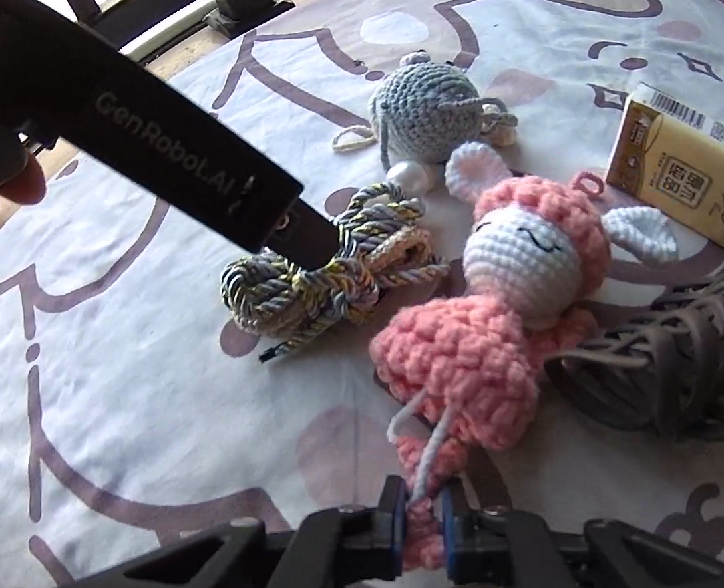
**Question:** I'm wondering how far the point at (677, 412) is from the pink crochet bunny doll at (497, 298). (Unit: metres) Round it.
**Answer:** 0.07 m

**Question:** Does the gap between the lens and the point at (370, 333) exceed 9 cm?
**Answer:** Yep

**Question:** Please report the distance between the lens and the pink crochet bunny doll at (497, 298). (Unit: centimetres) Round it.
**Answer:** 16 cm

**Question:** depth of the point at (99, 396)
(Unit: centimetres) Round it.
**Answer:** 23 cm

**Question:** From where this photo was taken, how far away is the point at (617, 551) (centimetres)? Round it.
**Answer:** 7 cm

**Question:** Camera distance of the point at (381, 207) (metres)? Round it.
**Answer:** 0.20 m

